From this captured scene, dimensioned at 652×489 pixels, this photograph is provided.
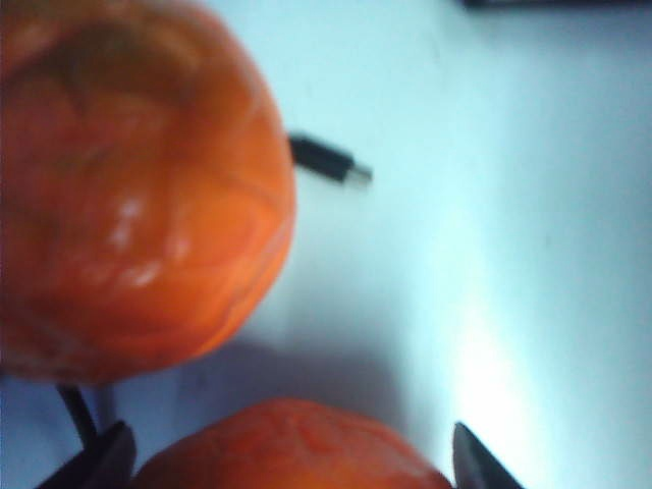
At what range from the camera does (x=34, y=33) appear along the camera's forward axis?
66 millimetres

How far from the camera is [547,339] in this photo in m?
0.133

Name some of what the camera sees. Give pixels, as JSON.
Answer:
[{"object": "cable plug", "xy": [326, 159]}]

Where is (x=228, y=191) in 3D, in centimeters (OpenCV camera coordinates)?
(-1.6, -0.8, 7.1)

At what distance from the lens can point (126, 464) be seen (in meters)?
0.093

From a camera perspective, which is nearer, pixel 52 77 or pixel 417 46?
pixel 52 77

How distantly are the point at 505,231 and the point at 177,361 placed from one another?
9.5 centimetres

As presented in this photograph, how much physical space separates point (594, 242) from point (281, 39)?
108 mm

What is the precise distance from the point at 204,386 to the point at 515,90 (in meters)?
0.124

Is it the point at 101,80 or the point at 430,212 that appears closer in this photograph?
the point at 101,80

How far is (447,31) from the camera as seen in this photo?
136 millimetres

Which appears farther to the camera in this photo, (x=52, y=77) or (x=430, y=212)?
(x=430, y=212)

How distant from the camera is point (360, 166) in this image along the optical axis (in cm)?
13.4

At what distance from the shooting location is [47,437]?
128mm

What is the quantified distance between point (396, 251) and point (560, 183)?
5.2 centimetres

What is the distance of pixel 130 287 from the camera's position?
6.7 cm

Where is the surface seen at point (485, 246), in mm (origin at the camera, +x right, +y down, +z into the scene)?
(43, 0, 134)

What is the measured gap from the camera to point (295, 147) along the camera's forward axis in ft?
0.423
